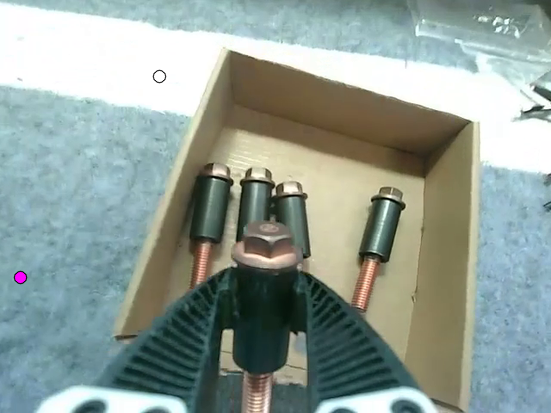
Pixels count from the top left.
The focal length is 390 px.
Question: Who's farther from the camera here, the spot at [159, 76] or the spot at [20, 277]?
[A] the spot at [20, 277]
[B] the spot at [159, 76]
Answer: B

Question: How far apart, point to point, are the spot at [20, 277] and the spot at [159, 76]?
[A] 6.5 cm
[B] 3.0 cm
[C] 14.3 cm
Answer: C

